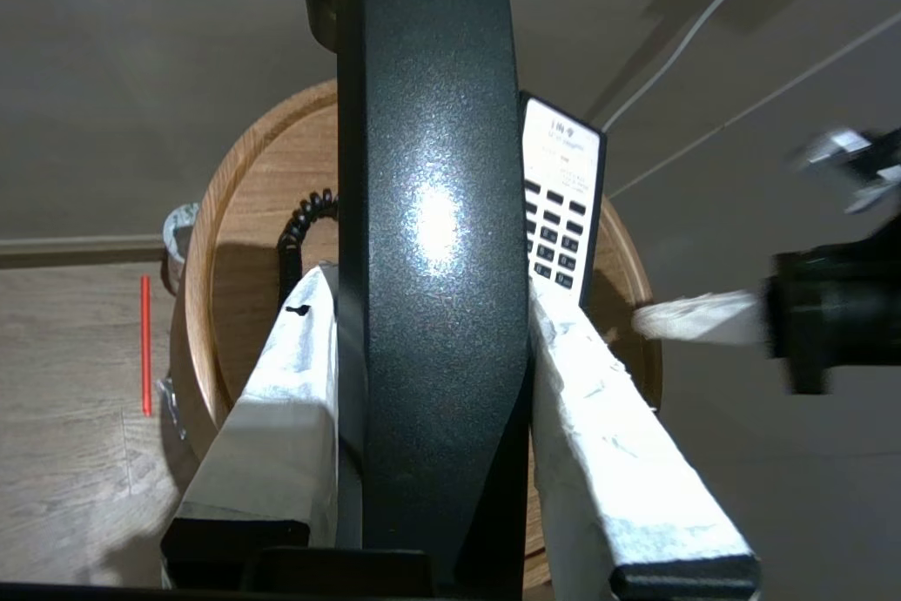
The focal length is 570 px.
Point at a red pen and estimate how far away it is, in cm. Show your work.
Pixel: (145, 346)
Edge pixels: (145, 275), (146, 415)
Size in the image = sqrt((146 - 145)^2 + (415 - 275)^2) = 140 px
Real size: about 23.6 cm
Distance = focal length * real size / size in the image = 570 * 23.6 / 140 = 96.1 cm
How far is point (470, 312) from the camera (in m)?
0.09
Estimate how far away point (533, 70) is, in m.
0.63
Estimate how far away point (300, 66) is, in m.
0.56
